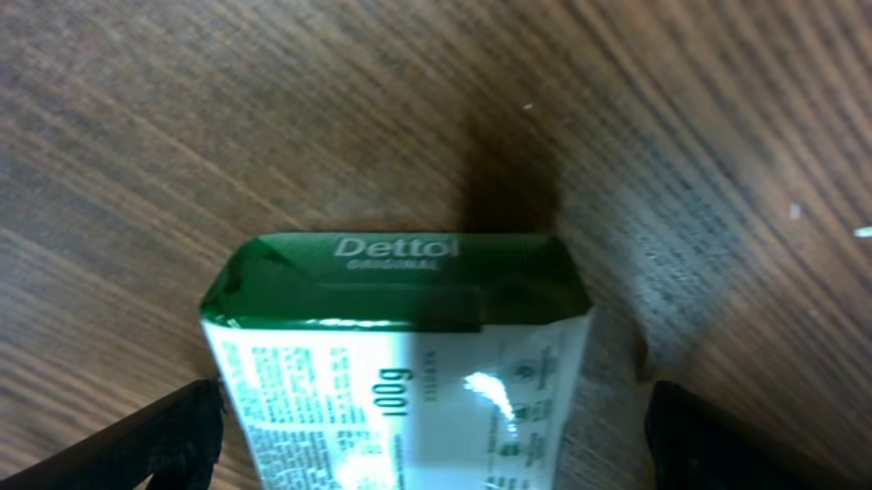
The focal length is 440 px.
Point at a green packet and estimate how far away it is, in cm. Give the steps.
Location: (398, 338)
Edges: (217, 361), (579, 361)
Size in the image = 579 − 217 = 362 px
True size ≈ 5.3 cm
Distance from the camera = focal length × true size / size in the image = 440 × 5.3 / 362 = 6.4 cm
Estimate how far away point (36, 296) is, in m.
0.090
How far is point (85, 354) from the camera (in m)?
0.098
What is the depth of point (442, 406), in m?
0.067
